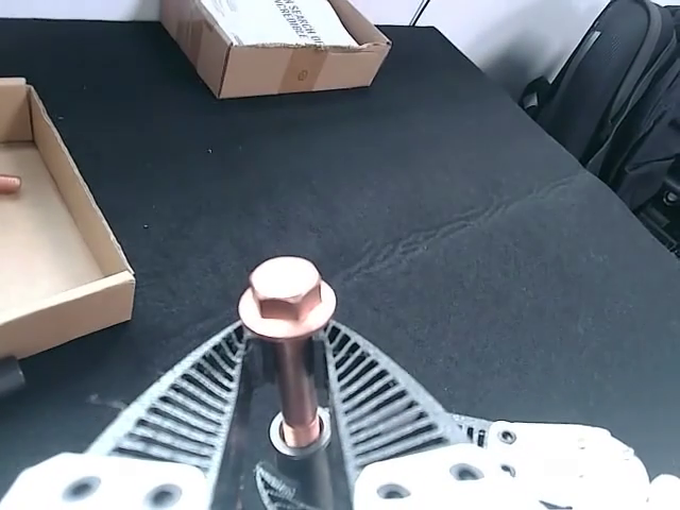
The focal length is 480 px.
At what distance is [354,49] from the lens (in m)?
0.453

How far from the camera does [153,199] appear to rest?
309 millimetres

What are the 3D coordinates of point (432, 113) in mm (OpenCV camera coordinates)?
(114, -147, 532)

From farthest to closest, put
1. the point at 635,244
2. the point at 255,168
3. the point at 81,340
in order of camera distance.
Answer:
1. the point at 635,244
2. the point at 255,168
3. the point at 81,340

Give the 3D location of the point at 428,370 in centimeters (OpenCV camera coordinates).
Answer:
(6.5, 8.1, 31.8)

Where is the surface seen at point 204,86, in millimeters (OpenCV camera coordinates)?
(-104, -134, 403)

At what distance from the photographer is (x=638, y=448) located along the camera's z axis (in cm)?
34.4

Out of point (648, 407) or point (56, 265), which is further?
point (648, 407)

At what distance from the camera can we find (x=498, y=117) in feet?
1.925

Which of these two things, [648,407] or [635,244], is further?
[635,244]

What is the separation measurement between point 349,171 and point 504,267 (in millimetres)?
154

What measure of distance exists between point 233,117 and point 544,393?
0.315 m

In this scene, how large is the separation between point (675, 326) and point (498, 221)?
19.2 cm

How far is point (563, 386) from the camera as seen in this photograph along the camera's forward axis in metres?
0.352

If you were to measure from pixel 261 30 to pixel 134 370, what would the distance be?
306 mm

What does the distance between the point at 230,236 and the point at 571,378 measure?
0.269m

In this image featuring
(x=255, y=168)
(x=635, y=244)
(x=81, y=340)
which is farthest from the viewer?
(x=635, y=244)

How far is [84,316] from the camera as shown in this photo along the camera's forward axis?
8.94 inches

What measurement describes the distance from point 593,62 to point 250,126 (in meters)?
0.643

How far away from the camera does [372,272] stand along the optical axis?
35.1 centimetres

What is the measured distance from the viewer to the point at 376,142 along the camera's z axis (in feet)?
1.493

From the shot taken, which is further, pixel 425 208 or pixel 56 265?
pixel 425 208

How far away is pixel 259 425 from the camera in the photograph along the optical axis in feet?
0.849
